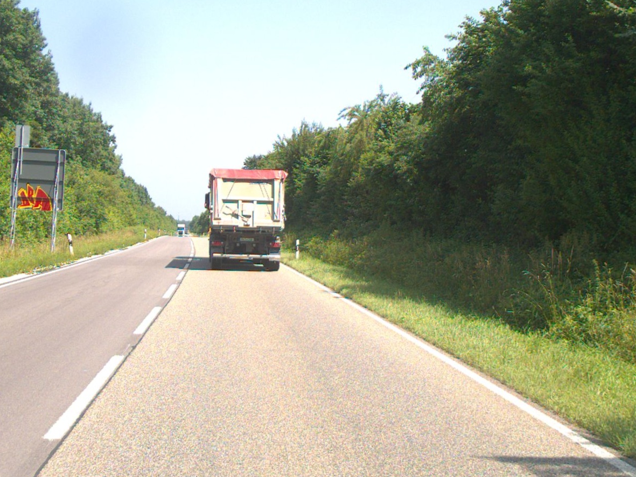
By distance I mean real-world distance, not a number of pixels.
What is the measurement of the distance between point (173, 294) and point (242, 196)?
33.4ft

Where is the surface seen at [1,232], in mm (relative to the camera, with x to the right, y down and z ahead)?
(-13243, -222, 35580)

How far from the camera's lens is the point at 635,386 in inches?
347

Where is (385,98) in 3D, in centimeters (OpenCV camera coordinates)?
(376, -754, 4940)

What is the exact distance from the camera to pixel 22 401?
7389mm

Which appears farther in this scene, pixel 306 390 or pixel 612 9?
pixel 612 9

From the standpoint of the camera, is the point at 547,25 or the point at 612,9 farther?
the point at 547,25

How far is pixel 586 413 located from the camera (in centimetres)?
739

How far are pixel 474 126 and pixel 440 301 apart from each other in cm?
1009

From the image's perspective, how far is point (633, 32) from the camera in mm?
14760

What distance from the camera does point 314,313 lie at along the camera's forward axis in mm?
15775

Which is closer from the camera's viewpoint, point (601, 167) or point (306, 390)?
point (306, 390)

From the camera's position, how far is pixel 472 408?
7.66 metres

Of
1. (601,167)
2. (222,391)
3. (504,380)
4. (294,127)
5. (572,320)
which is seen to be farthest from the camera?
(294,127)

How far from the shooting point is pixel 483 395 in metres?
8.36

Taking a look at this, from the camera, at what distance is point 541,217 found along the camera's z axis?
20.2 m

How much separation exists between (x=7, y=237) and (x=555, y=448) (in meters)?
32.9

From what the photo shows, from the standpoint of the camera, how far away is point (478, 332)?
12491mm

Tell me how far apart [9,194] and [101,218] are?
3444 centimetres

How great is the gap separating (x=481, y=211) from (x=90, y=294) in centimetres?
1296

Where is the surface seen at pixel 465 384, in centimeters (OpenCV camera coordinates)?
(147, 139, 888)

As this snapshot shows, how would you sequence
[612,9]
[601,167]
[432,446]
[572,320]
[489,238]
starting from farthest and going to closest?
[489,238]
[601,167]
[612,9]
[572,320]
[432,446]

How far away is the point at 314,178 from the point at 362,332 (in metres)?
50.5
